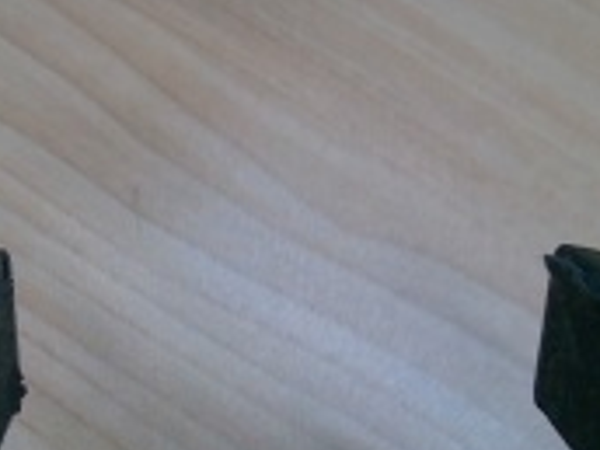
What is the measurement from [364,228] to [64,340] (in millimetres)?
64

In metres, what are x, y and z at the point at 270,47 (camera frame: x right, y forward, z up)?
(-0.007, 0.176, 0.041)

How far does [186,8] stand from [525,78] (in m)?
0.08

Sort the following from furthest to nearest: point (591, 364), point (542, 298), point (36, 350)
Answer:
1. point (542, 298)
2. point (36, 350)
3. point (591, 364)

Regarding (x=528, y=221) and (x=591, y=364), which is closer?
(x=591, y=364)

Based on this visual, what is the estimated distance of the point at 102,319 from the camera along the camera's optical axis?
5.50 inches

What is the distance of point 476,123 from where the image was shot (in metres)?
0.17

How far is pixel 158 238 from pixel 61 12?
6.3 centimetres

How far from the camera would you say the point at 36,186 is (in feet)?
0.49

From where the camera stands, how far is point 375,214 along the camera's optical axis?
0.16m

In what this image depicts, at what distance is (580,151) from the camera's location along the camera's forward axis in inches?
6.91

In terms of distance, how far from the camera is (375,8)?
0.612 ft

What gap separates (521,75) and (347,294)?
2.84 inches

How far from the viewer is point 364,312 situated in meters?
0.15

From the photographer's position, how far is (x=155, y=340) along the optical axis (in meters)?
0.14

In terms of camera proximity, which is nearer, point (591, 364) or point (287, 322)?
point (591, 364)

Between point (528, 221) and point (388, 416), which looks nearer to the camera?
point (388, 416)

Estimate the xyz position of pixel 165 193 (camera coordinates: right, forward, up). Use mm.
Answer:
(-28, 154, 6)

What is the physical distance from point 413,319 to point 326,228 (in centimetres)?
2.5

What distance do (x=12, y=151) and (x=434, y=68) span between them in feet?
0.32

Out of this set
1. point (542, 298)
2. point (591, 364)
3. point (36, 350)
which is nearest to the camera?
point (591, 364)

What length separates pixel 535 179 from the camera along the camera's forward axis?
0.558ft

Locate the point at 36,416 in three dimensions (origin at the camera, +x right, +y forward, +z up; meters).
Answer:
(-0.047, 0.129, -0.034)
